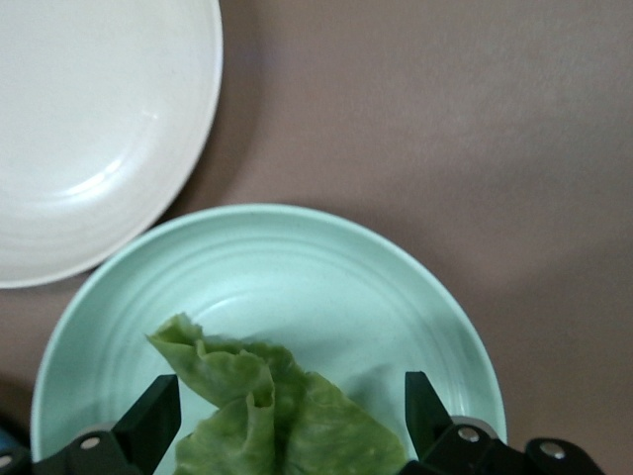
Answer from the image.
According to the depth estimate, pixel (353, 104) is 0.17 metres from the camera.
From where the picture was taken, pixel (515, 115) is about 0.17 metres away.
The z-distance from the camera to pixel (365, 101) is 0.17 metres.
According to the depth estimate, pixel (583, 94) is 0.17 metres from the camera.
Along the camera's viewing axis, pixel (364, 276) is 0.16 metres out.
